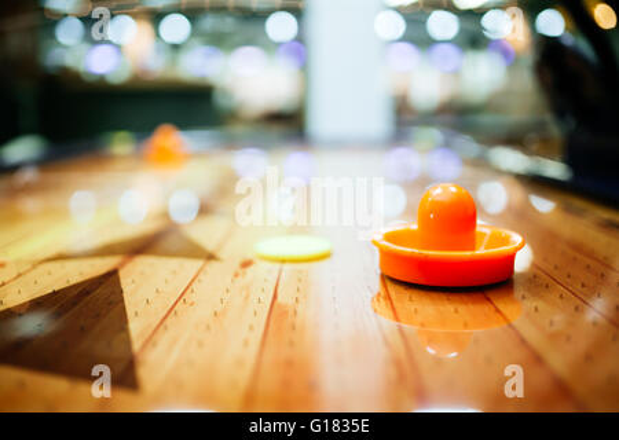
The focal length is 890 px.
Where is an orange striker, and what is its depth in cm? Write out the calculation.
Pixel: (447, 244)
Edge pixels: (373, 241), (522, 246)
Size in the image = √((522 - 373)² + (246 - 241)²) = 149 px
True size ≈ 10.3 cm
Distance from the camera = focal length × true size / size in the image = 890 × 10.3 / 149 = 61.5 cm
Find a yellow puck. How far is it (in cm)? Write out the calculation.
Pixel: (293, 248)
Edge pixels: (255, 249), (330, 248)
Size in the image = √((330 - 255)² + (249 - 248)²) = 75 px
True size ≈ 6.1 cm
Distance from the camera = focal length × true size / size in the image = 890 × 6.1 / 75 = 72.4 cm
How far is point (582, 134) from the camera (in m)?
1.02
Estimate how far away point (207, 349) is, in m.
0.52
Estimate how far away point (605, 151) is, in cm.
96.2
